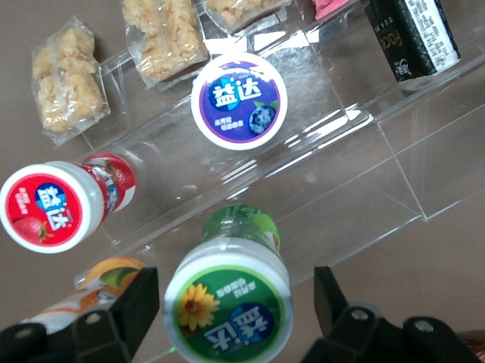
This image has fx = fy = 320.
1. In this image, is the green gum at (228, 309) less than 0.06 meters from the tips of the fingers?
Yes
